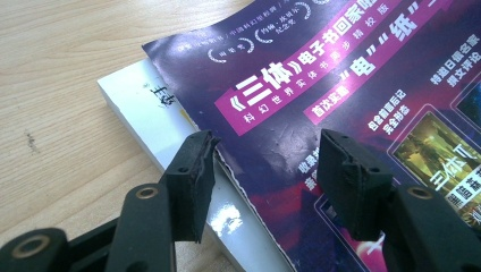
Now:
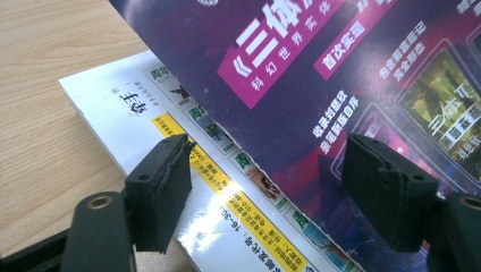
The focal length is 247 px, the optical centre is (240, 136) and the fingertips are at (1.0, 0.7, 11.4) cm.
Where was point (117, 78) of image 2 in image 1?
[147, 74]
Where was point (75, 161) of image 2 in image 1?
[107, 148]
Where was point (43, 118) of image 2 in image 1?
[77, 108]
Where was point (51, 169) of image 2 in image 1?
[85, 155]
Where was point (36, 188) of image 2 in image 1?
[73, 172]
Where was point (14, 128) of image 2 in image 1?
[51, 117]
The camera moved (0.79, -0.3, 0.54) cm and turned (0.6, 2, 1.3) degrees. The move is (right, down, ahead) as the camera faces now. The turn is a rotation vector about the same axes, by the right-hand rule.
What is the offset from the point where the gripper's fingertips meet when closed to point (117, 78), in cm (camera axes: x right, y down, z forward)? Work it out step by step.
Same point in image 1: (147, 74)
Lens distortion: small
Without the rotation = (147, 74) rotated by (-0.6, -2, -1.3) degrees = (136, 78)
Shift in x = 136 − 117 = 19 px
Pixels from centre = 136 − 240 = -104 px
Depth = (focal length × move right − pixels from centre × move ahead) ÷ shift = (247 × 0.79 − (-104) × 0.54) ÷ 19 = (195.13 − (-56.16)) ÷ 19 = 251.29 ÷ 19 = 13.2 cm
Right of the camera = (x − centre x) × depth ÷ focal length = (117 − 240) × 13.2 ÷ 247 = -6.6 cm
Down from the camera = (y − centre y) × depth ÷ focal length = (78 − 136) × 13.2 ÷ 247 = -3.1 cm
From the fingertips = (right, down, depth) − fingertips = (-6.6, -3.1, 13.2) − (1.0, 0.7, 11.4) = (-7.6, -3.8, 1.8) cm
Is that point where the fingertips would close? no
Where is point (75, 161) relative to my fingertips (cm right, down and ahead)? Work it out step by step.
Same point in image 1: (107, 148)
Lens distortion: small
Without the rotation = (107, 148) rotated by (-0.6, -2, -1.3) degrees = (96, 154)
Shift in x = 96 − 75 = 21 px
Pixels from centre = 96 − 240 = -144 px
Depth = (focal length × move right − pixels from centre × move ahead) ÷ shift = (247 × 0.79 − (-144) × 0.54) ÷ 21 = (195.13 − (-77.76)) ÷ 21 = 272.89 ÷ 21 = 13.0 cm
Right of the camera = (x − centre x) × depth ÷ focal length = (75 − 240) × 13.0 ÷ 247 = -8.7 cm
Down from the camera = (y − centre y) × depth ÷ focal length = (161 − 136) × 13.0 ÷ 247 = 1.3 cm
From the fingertips = (right, down, depth) − fingertips = (-8.7, 1.3, 13.0) − (1.0, 0.7, 11.4) = (-9.7, 0.6, 1.6) cm
Is that point where the fingertips would close? no
